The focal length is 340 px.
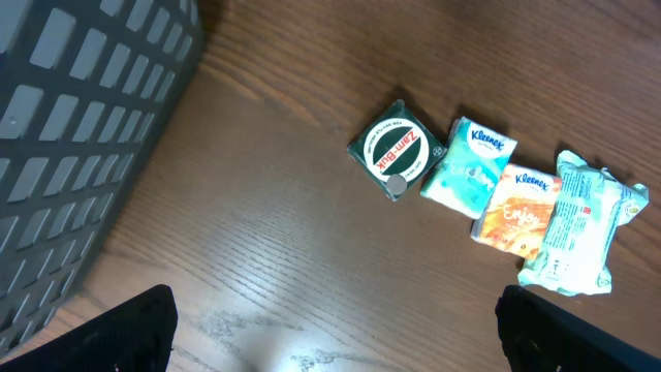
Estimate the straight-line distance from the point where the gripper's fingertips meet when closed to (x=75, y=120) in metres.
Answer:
0.18

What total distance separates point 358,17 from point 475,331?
0.31 metres

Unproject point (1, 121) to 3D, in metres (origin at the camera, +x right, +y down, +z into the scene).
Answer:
(-0.139, -0.027, 0.140)

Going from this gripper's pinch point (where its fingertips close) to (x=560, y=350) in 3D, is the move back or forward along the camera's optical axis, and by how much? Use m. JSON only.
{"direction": "back", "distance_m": 0.029}

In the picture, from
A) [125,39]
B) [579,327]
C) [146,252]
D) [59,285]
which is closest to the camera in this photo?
[579,327]

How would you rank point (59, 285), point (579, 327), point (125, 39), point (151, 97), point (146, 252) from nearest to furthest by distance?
point (579, 327)
point (125, 39)
point (151, 97)
point (59, 285)
point (146, 252)

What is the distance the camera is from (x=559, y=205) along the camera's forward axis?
28.2 centimetres

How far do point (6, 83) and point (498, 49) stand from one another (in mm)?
339

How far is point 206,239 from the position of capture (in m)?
0.32

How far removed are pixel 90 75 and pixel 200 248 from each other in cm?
18.5

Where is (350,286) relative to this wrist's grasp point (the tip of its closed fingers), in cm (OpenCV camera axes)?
(1.8, 6.1, 22.3)

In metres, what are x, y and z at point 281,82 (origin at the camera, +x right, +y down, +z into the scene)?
(-0.047, -0.096, 0.308)

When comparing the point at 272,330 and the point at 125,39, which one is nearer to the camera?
the point at 125,39

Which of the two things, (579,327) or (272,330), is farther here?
(272,330)

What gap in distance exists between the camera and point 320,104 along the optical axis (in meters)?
0.31

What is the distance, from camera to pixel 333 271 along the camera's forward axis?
1.042 feet

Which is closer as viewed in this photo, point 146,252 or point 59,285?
point 59,285

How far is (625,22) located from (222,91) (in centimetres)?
37.1

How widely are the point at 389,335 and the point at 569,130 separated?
0.833ft

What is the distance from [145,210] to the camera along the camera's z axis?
0.32 m

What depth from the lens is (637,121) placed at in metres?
0.30

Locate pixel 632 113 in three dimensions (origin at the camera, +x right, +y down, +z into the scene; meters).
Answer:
(0.275, -0.067, 0.304)

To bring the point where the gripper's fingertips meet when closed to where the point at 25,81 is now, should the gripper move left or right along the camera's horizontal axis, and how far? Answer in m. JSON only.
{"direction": "left", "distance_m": 0.129}

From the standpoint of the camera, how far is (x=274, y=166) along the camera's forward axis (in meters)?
0.31

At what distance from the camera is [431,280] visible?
1.038 ft

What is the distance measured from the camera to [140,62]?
0.21 meters

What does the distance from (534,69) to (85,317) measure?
488 mm
